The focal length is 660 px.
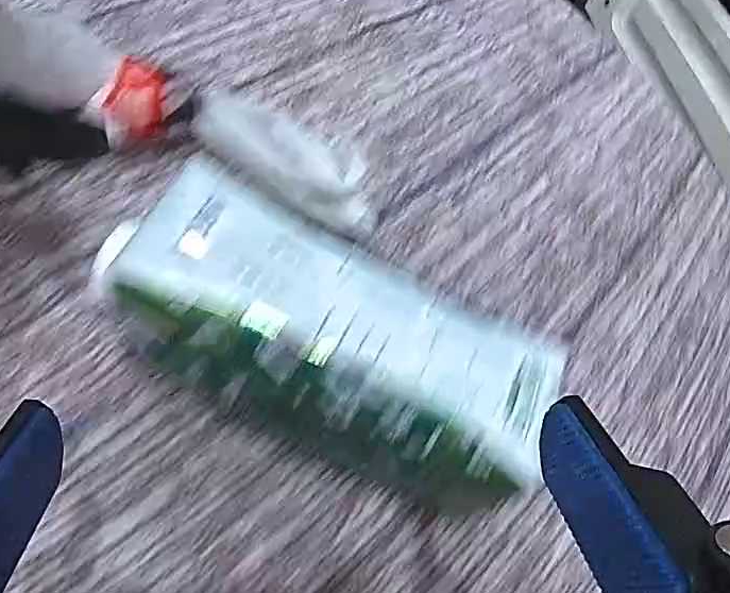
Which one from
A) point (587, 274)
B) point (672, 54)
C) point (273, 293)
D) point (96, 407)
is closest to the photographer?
point (273, 293)

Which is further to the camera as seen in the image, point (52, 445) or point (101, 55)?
point (101, 55)

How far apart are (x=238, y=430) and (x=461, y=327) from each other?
0.073 meters

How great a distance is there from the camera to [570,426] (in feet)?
0.354

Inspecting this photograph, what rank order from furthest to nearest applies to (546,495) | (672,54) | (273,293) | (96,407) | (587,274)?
(672,54), (587,274), (546,495), (96,407), (273,293)

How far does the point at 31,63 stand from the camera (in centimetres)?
19.5

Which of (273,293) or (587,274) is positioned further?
(587,274)

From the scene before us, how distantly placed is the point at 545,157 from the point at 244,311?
0.194 metres

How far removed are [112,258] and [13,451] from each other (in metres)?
0.072

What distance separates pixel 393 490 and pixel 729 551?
12.9cm

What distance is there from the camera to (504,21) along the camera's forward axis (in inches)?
13.95

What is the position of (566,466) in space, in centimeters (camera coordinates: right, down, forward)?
(3.5, 3.0, 10.7)

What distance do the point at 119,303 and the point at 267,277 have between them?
3.9 cm

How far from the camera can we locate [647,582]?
7.7cm

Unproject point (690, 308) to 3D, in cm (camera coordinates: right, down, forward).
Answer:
(14.9, 0.8, 27.3)

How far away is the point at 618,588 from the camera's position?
0.085 metres

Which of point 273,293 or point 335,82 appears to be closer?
point 273,293

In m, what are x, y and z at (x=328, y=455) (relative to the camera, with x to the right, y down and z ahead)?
(-0.010, 0.047, 0.191)

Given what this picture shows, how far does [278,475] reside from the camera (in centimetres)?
18.9

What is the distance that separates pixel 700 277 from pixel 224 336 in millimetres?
235

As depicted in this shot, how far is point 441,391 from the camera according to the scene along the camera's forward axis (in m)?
0.163

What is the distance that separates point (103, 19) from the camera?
0.882 feet

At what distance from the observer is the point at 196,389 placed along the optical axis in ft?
0.623
